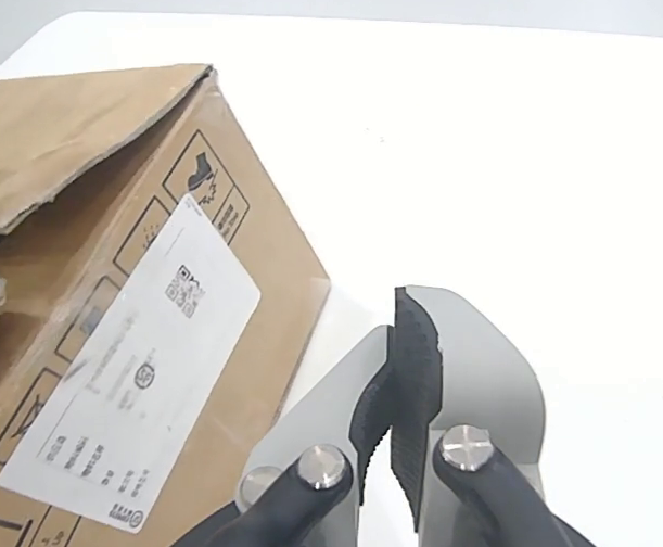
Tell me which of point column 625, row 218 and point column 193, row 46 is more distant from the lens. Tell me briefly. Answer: Farther: point column 193, row 46
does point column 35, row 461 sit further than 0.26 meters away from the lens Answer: No
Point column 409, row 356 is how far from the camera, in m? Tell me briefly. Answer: Roughly 0.109 meters from the viewpoint.
